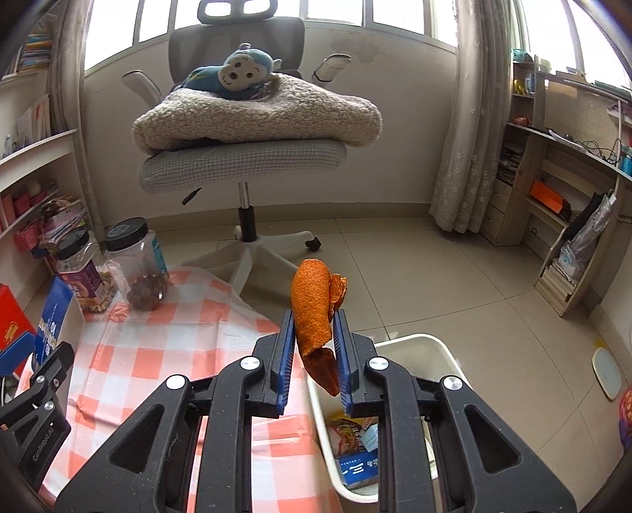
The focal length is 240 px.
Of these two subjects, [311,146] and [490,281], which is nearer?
[311,146]

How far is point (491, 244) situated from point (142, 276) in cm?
155.8

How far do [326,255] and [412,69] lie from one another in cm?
108.4

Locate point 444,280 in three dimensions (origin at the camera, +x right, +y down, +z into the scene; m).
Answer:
(0.527, 0.093, 0.896)

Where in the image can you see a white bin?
(419, 343)

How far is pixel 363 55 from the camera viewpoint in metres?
0.863

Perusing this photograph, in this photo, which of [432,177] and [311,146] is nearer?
[311,146]

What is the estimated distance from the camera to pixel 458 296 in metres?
0.818

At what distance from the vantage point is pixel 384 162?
1205mm

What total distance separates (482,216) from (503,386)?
955 millimetres

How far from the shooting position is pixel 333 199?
4.246 feet

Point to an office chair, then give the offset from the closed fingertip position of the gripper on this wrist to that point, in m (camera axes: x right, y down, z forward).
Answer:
[245, 166], offset (-0.130, -0.204, 0.282)

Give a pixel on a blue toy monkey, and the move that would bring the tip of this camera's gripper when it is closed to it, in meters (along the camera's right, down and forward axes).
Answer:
(237, 73), offset (-0.162, -0.416, 0.246)

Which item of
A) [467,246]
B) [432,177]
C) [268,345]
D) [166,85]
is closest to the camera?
[268,345]

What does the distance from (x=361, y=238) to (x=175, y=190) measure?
90.1 cm

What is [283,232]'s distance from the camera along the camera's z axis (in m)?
1.185

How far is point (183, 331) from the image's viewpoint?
354 millimetres

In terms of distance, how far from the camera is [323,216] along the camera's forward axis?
51.97 inches

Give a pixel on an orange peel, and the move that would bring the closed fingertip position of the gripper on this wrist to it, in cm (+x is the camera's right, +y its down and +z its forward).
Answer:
[316,312], offset (-0.1, -1.3, -2.4)

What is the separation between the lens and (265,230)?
3.934ft

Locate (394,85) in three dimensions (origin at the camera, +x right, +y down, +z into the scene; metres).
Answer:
(0.397, -0.881, 0.965)
